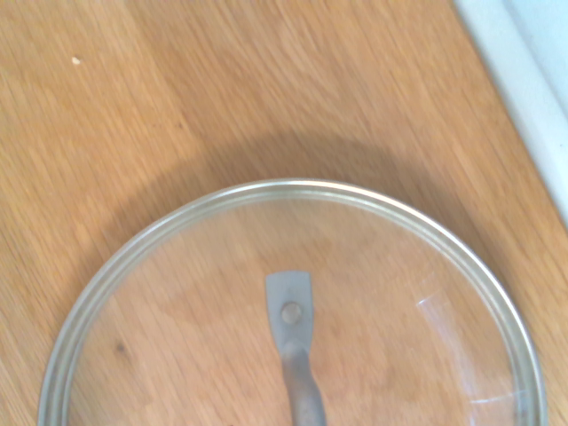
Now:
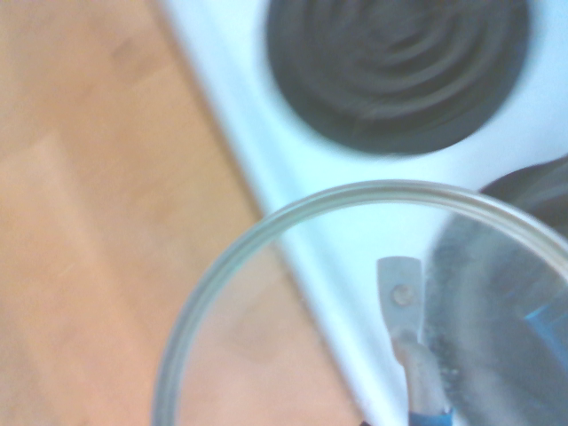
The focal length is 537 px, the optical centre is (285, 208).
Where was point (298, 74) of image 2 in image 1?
out of view
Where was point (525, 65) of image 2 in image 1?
out of view
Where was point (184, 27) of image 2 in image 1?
out of view
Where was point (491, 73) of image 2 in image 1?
out of view
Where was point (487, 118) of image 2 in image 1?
out of view
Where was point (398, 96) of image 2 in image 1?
out of view
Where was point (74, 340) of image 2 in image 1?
[102, 189]
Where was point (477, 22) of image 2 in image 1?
out of view
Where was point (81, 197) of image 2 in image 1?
out of view
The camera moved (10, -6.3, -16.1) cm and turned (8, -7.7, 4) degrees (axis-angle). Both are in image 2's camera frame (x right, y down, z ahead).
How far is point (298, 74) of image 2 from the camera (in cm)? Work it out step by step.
Match in image 1: out of view, so can't triangulate
Depth ≈ 36.7 cm
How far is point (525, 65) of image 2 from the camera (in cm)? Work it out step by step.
Match in image 1: out of view, so can't triangulate
Depth ≈ 35.9 cm
